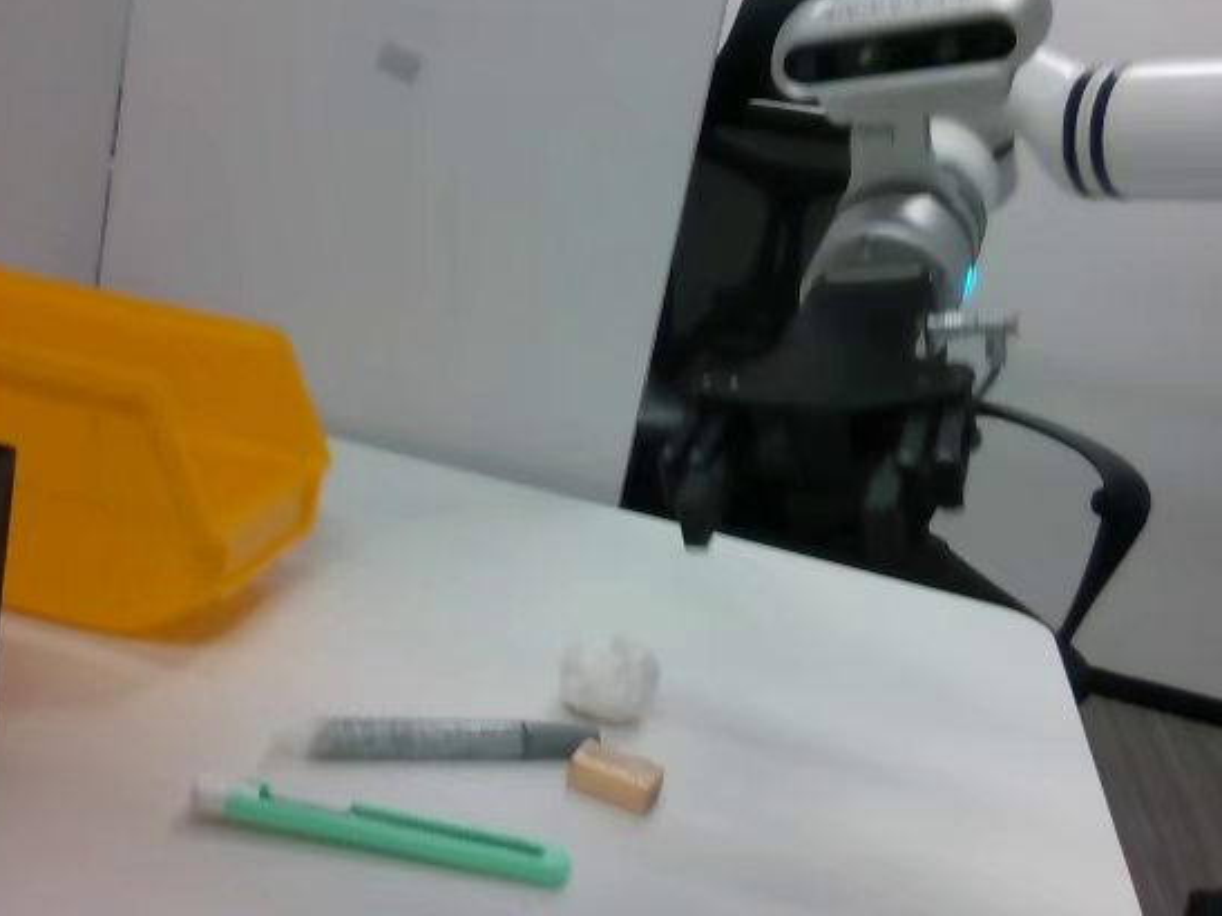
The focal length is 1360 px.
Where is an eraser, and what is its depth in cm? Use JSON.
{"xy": [613, 776], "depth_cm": 50.7}
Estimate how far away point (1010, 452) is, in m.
2.447
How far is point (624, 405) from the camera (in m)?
0.911
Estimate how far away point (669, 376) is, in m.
1.959
